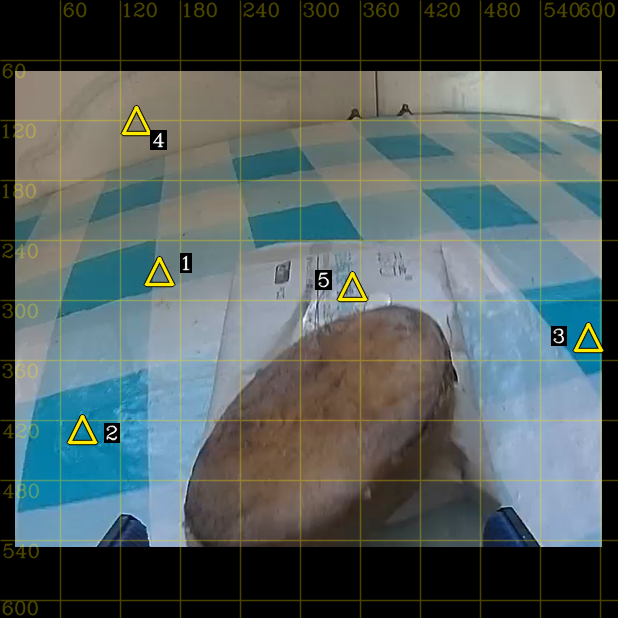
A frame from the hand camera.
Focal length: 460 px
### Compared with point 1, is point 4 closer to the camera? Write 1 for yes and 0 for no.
0

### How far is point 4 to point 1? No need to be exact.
About 8 inches

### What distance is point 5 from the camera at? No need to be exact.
About 7 inches

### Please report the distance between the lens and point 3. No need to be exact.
About 7 inches

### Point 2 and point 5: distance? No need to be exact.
About 5 inches

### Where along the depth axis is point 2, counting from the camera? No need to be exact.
About 6 inches

